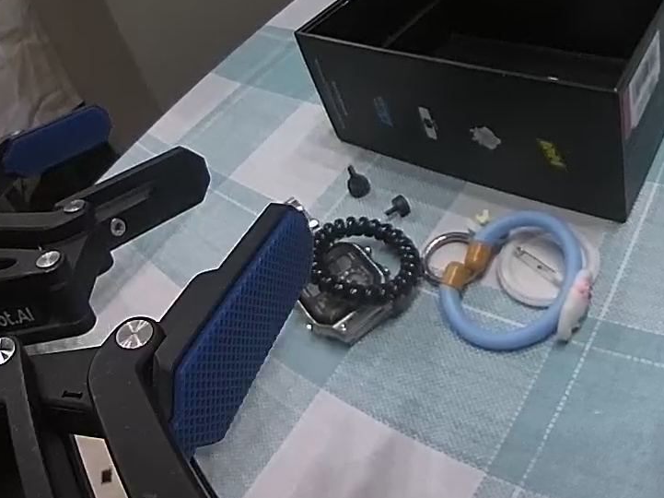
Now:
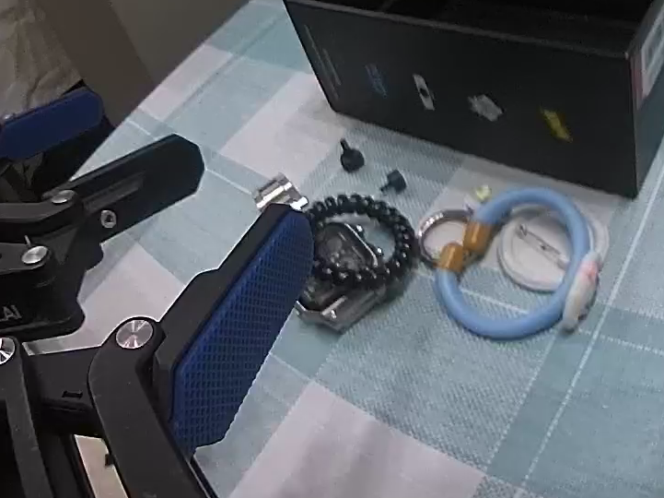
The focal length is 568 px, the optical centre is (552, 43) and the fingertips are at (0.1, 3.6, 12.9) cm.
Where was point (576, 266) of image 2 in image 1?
[569, 284]
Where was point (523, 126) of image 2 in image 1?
[520, 155]
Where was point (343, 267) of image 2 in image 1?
[353, 284]
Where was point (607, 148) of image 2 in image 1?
[598, 176]
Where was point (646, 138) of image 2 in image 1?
[635, 167]
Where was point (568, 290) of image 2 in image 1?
[562, 306]
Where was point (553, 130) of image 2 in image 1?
[549, 159]
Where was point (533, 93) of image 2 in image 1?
[530, 125]
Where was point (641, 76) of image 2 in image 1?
[630, 109]
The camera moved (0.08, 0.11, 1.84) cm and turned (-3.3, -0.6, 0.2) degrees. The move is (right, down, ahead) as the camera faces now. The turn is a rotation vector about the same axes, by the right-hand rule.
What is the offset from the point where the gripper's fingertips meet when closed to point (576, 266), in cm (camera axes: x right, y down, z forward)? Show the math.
Same point in image 1: (569, 284)
Lens distortion: too large to triangulate
Depth ≈ 19.1 cm
Right of the camera ≈ 0.8 cm
Down from the camera ≈ 7.9 cm
From the fingertips = (right, down, depth) - fingertips = (0.8, 7.9, 19.1) - (0.1, 3.6, 12.9) = (0.7, 4.3, 6.2) cm
If I closed now, would that point be between the fingertips? no
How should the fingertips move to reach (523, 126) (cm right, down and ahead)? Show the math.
Same point in image 1: (520, 155)
Lens distortion: small
Without the rotation = (520, 155) rotated by (3.3, 0.6, -0.2) degrees = (527, 121)
Shift in y = 121 - 126 = -5 px, too small to triangulate
Depth ≈ 22.6 cm
Right of the camera = (x - centre x) · depth / focal length = (523 - 552) · 22.6 / 568 = -1.2 cm
Down from the camera = (y - centre y) · depth / focal length = (126 - 43) · 22.6 / 568 = 3.3 cm
From the fingertips = (right, down, depth) - fingertips = (-1.2, 3.3, 22.6) - (0.1, 3.6, 12.9) = (-1.3, -0.3, 9.7) cm
If I closed now, would that point be between the fingertips? no
